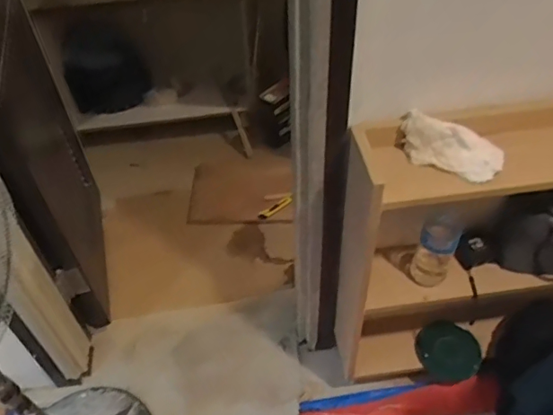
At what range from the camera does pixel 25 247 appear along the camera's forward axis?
115.9 cm

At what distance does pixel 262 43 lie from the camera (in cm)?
212.1

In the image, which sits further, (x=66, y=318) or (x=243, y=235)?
(x=243, y=235)

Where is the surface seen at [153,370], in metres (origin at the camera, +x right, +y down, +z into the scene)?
(-0.352, 0.468, 1.502)

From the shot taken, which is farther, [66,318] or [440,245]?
[66,318]

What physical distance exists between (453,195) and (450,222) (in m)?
0.118

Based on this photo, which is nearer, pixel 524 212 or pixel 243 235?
pixel 524 212

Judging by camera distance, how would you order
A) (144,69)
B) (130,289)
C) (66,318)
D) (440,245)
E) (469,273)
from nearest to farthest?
(440,245)
(469,273)
(66,318)
(130,289)
(144,69)

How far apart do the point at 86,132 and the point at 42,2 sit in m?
0.541

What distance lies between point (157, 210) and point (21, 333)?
871 mm

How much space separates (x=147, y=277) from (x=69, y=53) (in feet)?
3.561

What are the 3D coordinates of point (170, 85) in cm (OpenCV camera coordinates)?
(-44.8, -51.3, 220.3)

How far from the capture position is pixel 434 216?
110.2cm

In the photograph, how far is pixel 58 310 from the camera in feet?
4.309

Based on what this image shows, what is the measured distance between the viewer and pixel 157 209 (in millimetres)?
2068

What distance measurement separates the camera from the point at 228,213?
6.464 feet

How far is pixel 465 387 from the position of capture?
1.426 meters

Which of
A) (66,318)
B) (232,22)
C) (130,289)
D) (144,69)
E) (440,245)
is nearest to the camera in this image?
(440,245)

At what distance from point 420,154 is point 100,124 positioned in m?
1.753

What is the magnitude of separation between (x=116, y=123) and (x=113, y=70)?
0.238m

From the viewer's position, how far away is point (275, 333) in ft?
5.159

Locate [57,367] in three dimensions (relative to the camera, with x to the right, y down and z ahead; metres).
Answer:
(-0.584, 0.428, 1.397)

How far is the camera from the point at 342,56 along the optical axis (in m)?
0.827
